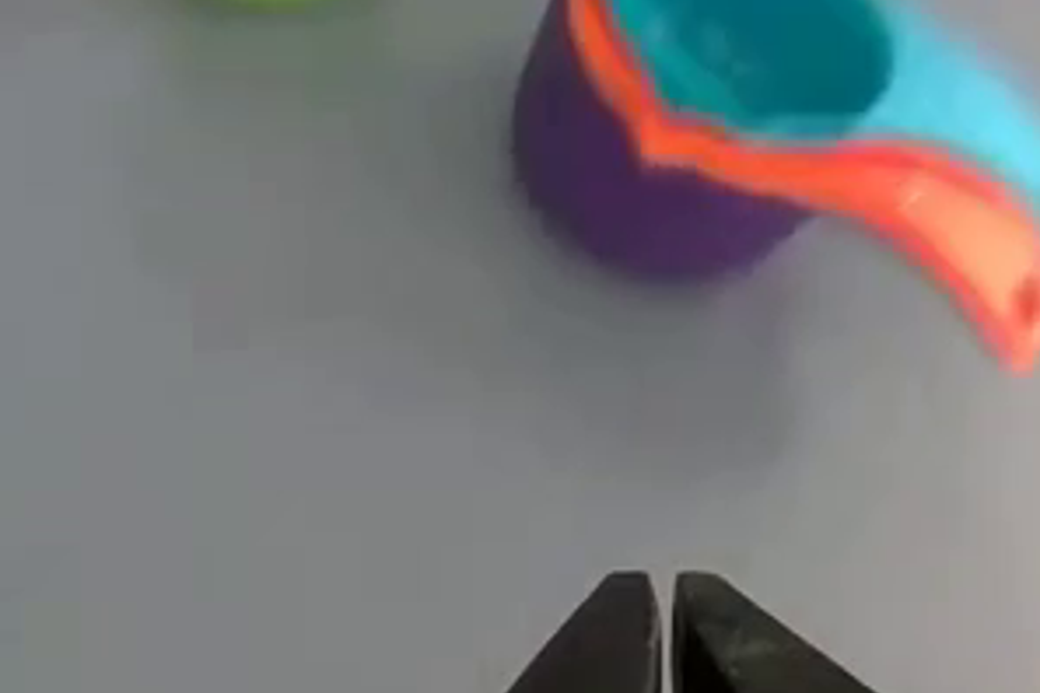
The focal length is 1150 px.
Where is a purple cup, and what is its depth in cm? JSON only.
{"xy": [674, 225], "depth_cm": 26.7}
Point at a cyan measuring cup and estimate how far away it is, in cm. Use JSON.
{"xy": [691, 113], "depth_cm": 23.4}
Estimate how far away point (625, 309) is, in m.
0.284
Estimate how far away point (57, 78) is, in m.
0.253
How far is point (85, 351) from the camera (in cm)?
23.1
